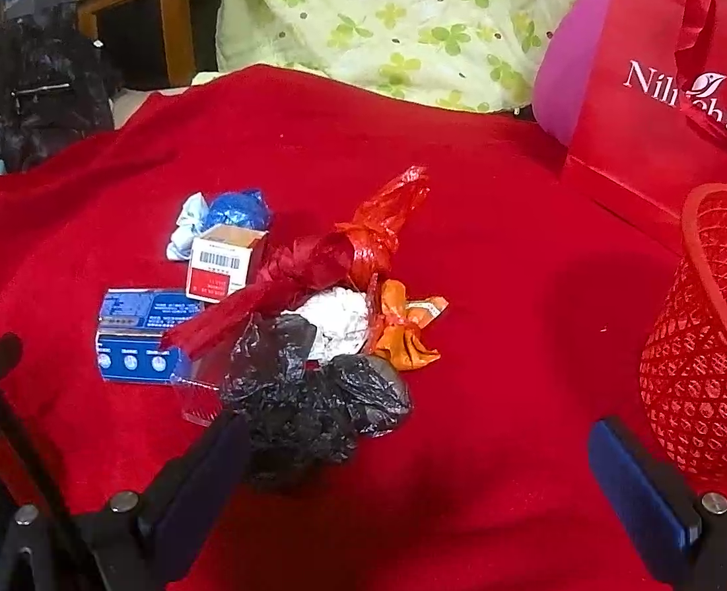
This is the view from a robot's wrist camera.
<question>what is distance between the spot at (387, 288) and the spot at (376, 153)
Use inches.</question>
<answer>12.6 in</answer>
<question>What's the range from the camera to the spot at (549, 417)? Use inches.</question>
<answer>9.3 in</answer>
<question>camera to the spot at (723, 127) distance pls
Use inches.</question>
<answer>10.1 in</answer>
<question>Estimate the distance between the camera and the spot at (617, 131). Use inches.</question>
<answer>14.4 in</answer>
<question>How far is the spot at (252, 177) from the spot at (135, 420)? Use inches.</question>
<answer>14.5 in</answer>
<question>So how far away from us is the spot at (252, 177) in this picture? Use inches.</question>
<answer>20.6 in</answer>
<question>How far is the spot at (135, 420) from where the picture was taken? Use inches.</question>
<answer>9.8 in</answer>
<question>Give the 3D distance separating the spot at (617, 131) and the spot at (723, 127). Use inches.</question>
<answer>5.1 in</answer>
